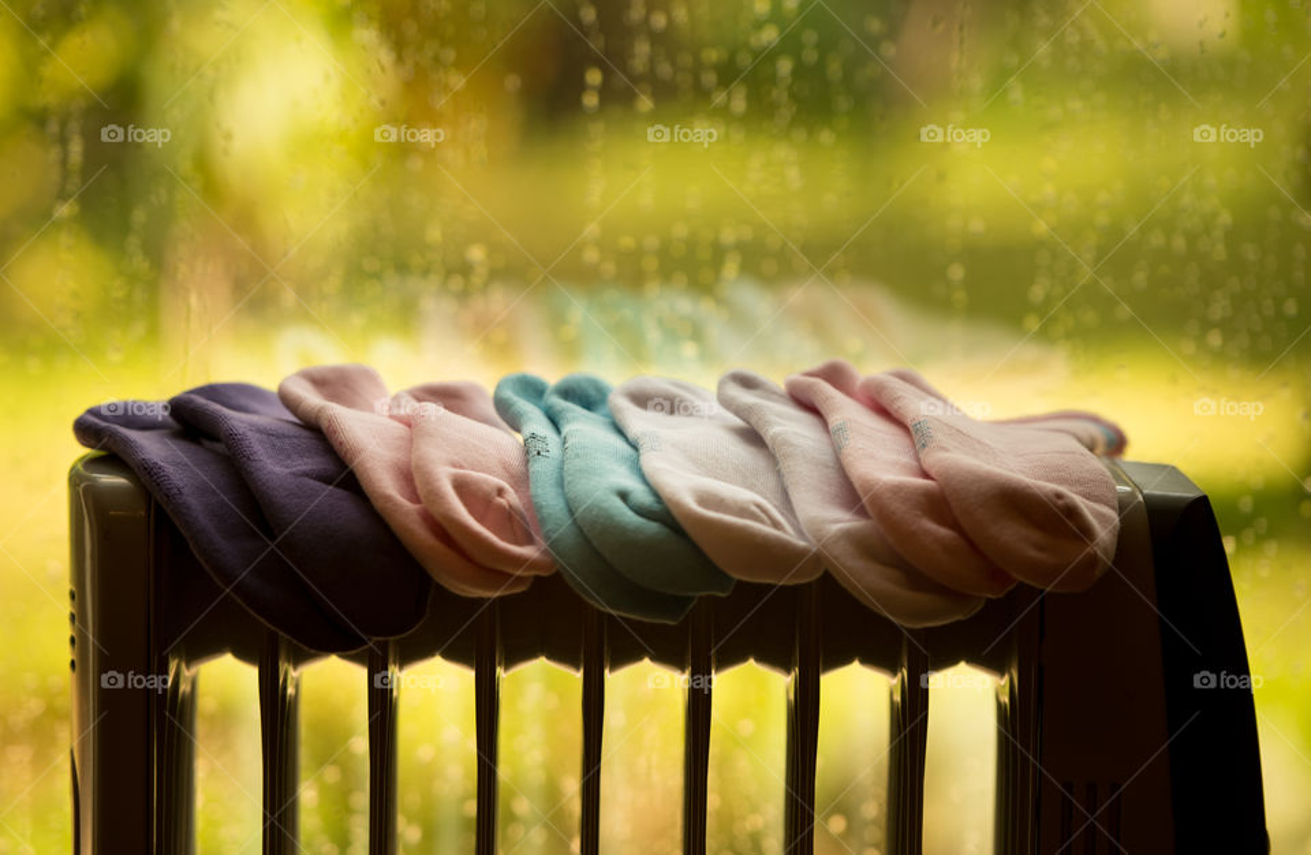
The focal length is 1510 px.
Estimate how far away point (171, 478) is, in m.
0.563
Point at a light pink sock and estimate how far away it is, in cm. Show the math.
Position in the image: (839, 510)
Opposite edges: (729, 373), (929, 624)
Apparent span = sqrt((929 - 729)**2 + (624 - 373)**2) = 321 px
Real span ~ 11.9 cm
Distance = focal length * real span / apparent span = 1510 * 11.9 / 321 = 56.0 cm
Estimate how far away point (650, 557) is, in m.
0.546
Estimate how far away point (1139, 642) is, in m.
0.568
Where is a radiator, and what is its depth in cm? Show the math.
Position in the image: (1052, 668)
Opposite edges: (77, 676), (1248, 701)
Apparent span = sqrt((1248 - 77)**2 + (701 - 676)**2) = 1171 px
Real span ~ 44.7 cm
Distance = focal length * real span / apparent span = 1510 * 44.7 / 1171 = 57.6 cm
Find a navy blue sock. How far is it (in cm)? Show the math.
Position in the image: (312, 508)
Opposite edges: (210, 385), (413, 626)
Apparent span = sqrt((413 - 210)**2 + (626 - 385)**2) = 315 px
Real span ~ 11.7 cm
Distance = focal length * real span / apparent span = 1510 * 11.7 / 315 = 56.1 cm
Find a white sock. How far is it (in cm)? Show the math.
Position in the image: (716, 481)
Opposite edges: (631, 380), (800, 579)
Apparent span = sqrt((800 - 631)**2 + (579 - 380)**2) = 261 px
Real span ~ 10.1 cm
Distance = focal length * real span / apparent span = 1510 * 10.1 / 261 = 58.4 cm
